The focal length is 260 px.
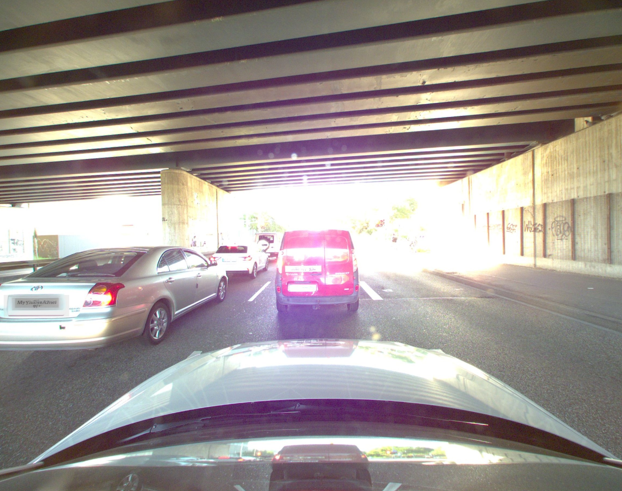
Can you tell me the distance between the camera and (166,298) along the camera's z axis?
427cm

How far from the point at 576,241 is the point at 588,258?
64 centimetres

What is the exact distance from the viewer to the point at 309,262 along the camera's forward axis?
5190 mm

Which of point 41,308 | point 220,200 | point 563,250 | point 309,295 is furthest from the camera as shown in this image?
point 220,200

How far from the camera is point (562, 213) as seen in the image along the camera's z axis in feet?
29.3

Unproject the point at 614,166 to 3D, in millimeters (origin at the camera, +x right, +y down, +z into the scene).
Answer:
(8564, -2206, 7242)

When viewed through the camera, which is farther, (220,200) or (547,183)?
(220,200)

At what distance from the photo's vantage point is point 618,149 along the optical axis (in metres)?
7.14

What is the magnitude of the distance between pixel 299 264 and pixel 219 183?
14.0 m

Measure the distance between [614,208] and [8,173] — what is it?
89.1ft

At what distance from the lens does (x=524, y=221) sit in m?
10.6

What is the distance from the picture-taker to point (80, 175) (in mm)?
14215

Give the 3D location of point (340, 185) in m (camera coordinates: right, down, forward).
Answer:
(2.12, -4.29, 18.87)

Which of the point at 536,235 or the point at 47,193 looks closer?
the point at 536,235

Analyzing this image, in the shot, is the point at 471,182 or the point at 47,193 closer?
the point at 471,182

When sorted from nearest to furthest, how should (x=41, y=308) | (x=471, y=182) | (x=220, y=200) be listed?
(x=41, y=308)
(x=471, y=182)
(x=220, y=200)

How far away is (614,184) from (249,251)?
457 inches

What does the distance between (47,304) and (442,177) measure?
19435 mm

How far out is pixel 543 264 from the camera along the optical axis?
9.81 meters

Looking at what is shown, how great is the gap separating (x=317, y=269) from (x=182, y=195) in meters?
10.2

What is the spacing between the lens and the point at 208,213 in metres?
15.4

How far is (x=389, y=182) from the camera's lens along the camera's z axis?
18350 mm

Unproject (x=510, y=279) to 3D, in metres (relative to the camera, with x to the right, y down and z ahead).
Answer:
(6.12, 1.02, 7.99)
